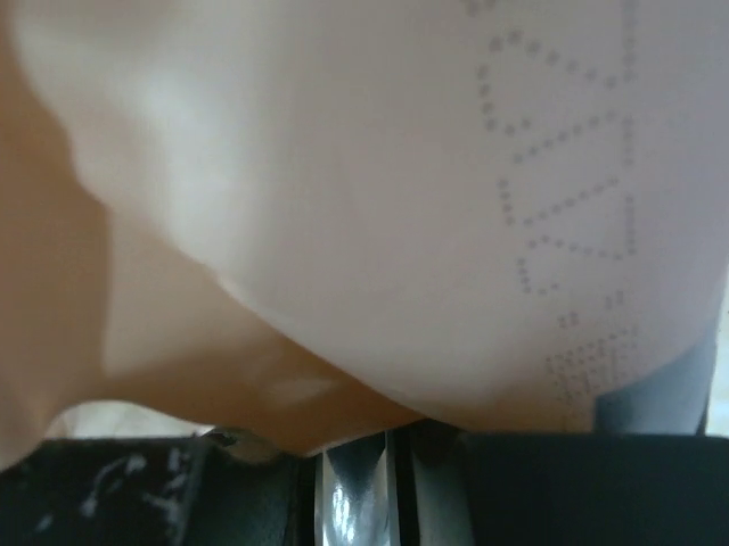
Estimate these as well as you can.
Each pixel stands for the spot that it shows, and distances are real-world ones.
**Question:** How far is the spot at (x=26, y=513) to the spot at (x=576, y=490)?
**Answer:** about 3.5 cm

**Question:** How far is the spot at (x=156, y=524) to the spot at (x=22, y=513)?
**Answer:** about 0.9 cm

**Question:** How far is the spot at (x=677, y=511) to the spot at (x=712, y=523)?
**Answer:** about 0.2 cm

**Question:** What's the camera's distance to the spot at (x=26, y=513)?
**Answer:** about 3.1 cm

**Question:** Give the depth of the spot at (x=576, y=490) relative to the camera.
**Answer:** about 3.1 cm

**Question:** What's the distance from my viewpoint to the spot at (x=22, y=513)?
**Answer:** about 3.1 cm

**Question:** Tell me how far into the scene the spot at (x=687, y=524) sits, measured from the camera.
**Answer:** about 3.0 cm

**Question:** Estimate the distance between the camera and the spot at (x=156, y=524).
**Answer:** about 3.0 cm

